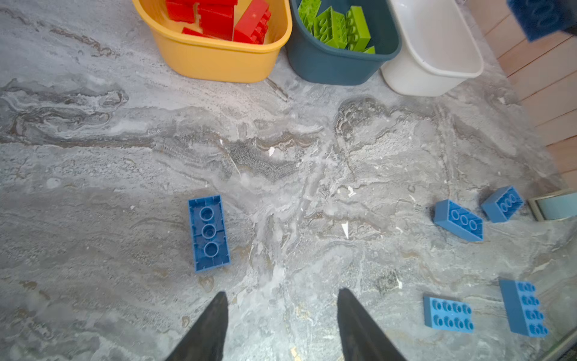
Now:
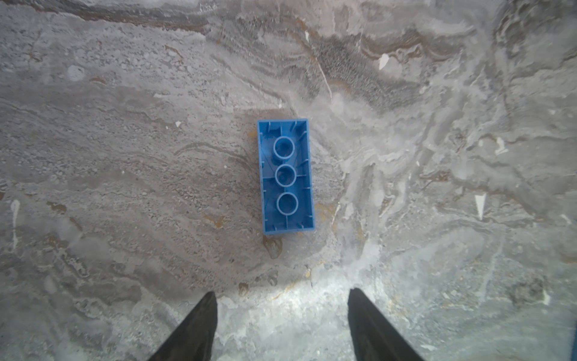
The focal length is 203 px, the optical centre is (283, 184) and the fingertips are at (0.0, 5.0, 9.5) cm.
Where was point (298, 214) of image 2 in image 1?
[220, 255]
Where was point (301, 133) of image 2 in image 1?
[218, 202]
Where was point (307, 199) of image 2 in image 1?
[225, 244]
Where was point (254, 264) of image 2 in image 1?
[193, 299]
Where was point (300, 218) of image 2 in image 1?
[221, 258]
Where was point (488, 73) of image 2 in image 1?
[335, 150]
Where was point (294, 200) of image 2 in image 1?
[216, 246]
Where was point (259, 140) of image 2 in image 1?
[190, 211]
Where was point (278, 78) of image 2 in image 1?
[204, 169]
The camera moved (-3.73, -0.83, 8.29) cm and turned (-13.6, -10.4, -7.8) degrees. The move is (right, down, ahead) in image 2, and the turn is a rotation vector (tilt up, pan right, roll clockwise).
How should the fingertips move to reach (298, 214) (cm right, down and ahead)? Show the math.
Same point in image 1: (220, 255)
Lens distortion: small
Corrected for the turn = (220, 255) rotated by (13.6, 10.4, 7.8) degrees = (256, 197)
Shift in x = 256 - 298 = -42 px
Pixels from centre = 256 - 283 = -27 px
Depth = (focal length · move right - pixels from centre · move ahead) / shift = (203 · (-3.73) - (-27) · 8.29) / (-42) = (-757.19 - (-223.83)) / (-42) = -533.36 / (-42) = 12.7 cm
Right of the camera = (x - centre x) · depth / focal length = (298 - 283) · 12.7 / 203 = 0.9 cm
Down from the camera = (y - centre y) · depth / focal length = (214 - 184) · 12.7 / 203 = 1.9 cm
Offset = (right, down, depth) - fingertips = (0.9, 1.9, 12.7) - (0.0, 5.0, 9.5) = (0.9, -3.1, 3.2) cm
Between the fingers? no
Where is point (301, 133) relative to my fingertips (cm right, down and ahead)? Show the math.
Same point in image 1: (218, 202)
Lens distortion: small
Corrected for the turn = (218, 202) rotated by (13.6, 10.4, 7.8) degrees = (258, 147)
Shift in x = 258 - 301 = -43 px
Pixels from centre = 258 - 283 = -25 px
Depth = (focal length · move right - pixels from centre · move ahead) / shift = (203 · (-3.73) - (-25) · 8.29) / (-43) = (-757.19 - (-207.25)) / (-43) = -549.94 / (-43) = 12.8 cm
Right of the camera ≈ 1.2 cm
Down from the camera ≈ -3.0 cm
Offset = (right, down, depth) - fingertips = (1.2, -3.0, 12.8) - (0.0, 5.0, 9.5) = (1.2, -8.0, 3.3) cm
Between the fingers? no
